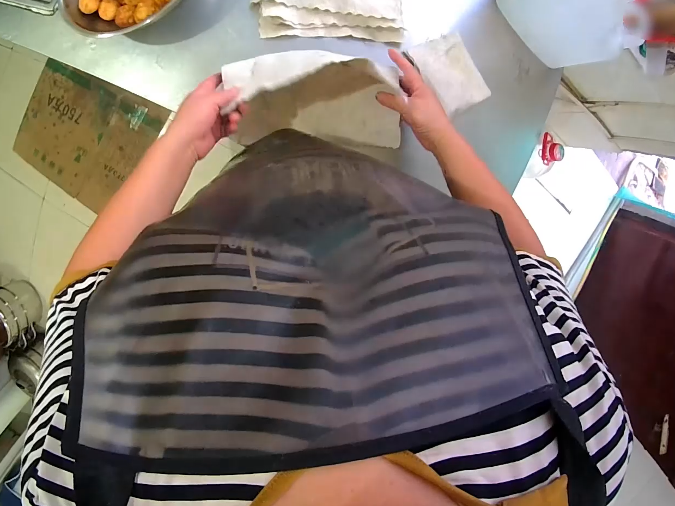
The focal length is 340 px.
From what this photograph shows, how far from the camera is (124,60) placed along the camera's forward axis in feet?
1.36

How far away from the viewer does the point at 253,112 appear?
0.48 meters

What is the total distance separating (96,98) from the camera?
1.00m

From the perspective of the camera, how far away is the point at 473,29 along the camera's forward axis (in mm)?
471

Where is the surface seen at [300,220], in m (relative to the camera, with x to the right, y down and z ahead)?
(-0.025, -0.021, 0.223)

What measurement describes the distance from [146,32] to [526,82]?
0.71m

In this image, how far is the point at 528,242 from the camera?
0.34 m

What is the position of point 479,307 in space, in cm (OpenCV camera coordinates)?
(8.1, 3.1, 17.8)

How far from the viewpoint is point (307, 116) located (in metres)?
0.49

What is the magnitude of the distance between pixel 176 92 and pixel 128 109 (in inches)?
33.62

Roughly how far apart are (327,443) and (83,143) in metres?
1.49

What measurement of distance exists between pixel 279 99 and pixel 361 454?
0.49 m

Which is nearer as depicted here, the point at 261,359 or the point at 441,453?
the point at 441,453

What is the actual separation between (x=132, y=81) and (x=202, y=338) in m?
0.51

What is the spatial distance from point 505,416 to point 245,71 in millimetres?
478

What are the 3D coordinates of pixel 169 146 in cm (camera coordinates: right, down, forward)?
(-18.5, -11.8, 32.7)

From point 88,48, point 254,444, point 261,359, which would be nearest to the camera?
point 254,444

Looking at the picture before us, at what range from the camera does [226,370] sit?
0.478ft

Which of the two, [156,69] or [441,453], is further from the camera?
[156,69]

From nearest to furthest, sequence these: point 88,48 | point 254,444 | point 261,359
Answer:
point 254,444 < point 261,359 < point 88,48

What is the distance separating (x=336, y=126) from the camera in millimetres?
497

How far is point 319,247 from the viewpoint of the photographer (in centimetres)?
20.5

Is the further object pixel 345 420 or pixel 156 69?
pixel 156 69
